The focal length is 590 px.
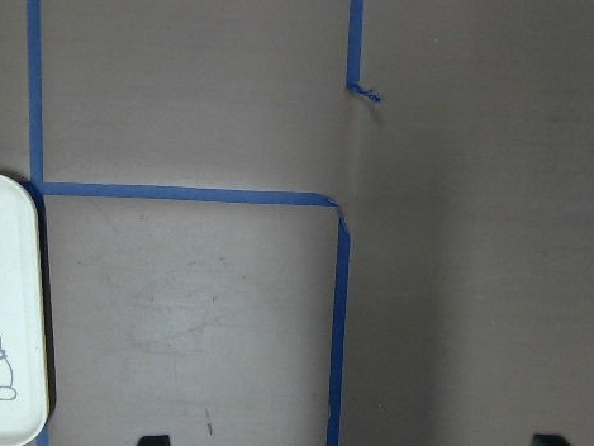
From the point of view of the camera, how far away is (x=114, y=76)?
0.451 metres

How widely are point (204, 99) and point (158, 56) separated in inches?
1.82

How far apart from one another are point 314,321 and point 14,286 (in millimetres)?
240

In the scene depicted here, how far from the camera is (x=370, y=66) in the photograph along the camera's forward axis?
0.448m

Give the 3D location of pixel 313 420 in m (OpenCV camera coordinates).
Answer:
(0.014, 0.164, 0.486)

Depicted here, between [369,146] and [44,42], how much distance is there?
0.842ft

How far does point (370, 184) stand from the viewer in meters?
0.459

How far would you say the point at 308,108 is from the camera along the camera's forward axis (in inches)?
17.81

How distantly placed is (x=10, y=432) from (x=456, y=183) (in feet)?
1.367

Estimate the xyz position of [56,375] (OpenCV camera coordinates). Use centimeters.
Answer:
(-19.7, 12.5, 48.3)

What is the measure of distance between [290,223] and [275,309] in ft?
0.234

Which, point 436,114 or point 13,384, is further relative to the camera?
point 13,384

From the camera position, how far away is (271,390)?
483 mm

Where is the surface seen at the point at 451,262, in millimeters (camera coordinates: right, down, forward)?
(124, 32, 467)

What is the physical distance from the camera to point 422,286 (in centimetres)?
47.0

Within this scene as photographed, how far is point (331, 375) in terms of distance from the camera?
481 millimetres

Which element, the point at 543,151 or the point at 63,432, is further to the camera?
the point at 63,432

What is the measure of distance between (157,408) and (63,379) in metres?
0.080

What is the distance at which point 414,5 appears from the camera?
442mm

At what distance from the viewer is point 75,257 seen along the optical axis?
0.470 meters
